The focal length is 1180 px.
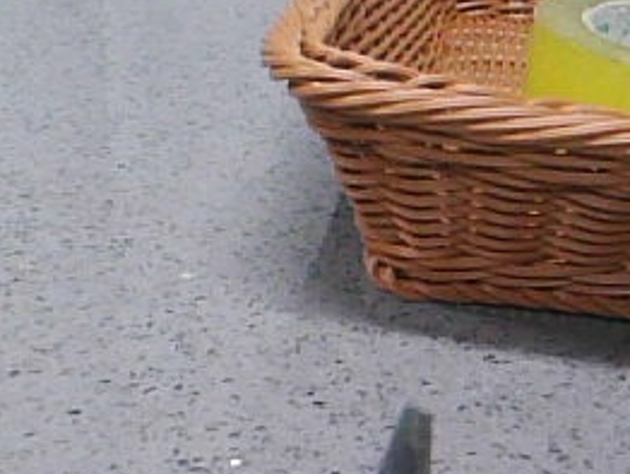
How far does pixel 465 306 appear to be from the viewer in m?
0.318

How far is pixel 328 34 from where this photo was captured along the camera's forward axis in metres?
0.315

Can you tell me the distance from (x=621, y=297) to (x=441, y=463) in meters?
0.082

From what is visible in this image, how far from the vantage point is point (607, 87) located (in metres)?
0.319

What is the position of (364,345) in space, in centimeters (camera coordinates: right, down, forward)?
(1.2, 2.7, 29.6)

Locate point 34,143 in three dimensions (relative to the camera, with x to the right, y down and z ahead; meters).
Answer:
(-0.093, -0.031, 0.403)

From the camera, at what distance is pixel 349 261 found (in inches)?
13.37

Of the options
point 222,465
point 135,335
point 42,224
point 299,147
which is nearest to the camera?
point 222,465

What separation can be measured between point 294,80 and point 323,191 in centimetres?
11.1

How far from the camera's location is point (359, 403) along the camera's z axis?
272 millimetres

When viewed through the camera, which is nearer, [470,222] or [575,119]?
[575,119]

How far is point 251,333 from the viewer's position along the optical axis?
297 mm

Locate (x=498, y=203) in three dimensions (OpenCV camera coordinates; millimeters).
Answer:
(45, -8, 286)

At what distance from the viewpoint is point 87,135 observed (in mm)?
414

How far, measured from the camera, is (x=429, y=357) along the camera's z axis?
0.963ft

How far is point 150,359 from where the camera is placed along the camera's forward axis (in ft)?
0.928

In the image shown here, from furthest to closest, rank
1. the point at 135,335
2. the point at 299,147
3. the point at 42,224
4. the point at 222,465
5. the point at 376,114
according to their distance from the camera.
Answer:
the point at 299,147 > the point at 42,224 > the point at 135,335 > the point at 376,114 > the point at 222,465

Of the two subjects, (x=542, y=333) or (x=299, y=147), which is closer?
(x=542, y=333)

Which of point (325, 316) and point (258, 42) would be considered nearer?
point (325, 316)

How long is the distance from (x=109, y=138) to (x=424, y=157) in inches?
6.62

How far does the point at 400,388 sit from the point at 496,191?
5.3 centimetres

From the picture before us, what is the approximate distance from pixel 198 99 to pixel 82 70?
52 mm

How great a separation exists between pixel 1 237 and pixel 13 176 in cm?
4.4
